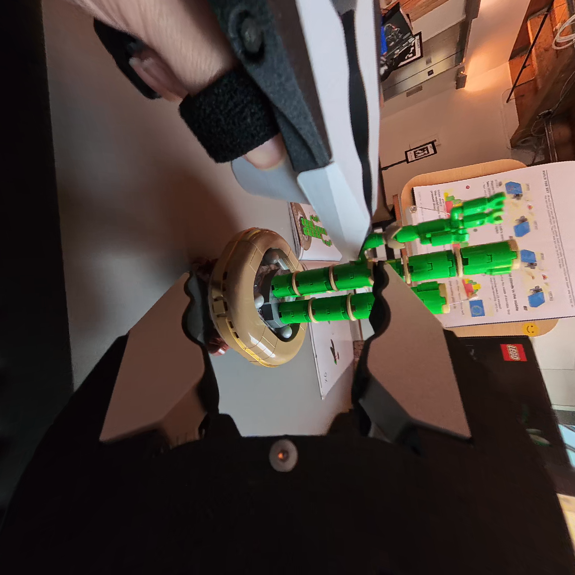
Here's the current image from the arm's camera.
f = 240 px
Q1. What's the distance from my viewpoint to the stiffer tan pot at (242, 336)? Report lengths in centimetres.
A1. 14.5 cm

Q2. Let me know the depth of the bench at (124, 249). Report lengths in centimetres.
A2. 14.0 cm

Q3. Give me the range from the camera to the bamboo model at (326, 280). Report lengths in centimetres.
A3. 14.7 cm

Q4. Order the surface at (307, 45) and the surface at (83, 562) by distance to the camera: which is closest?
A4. the surface at (83, 562)

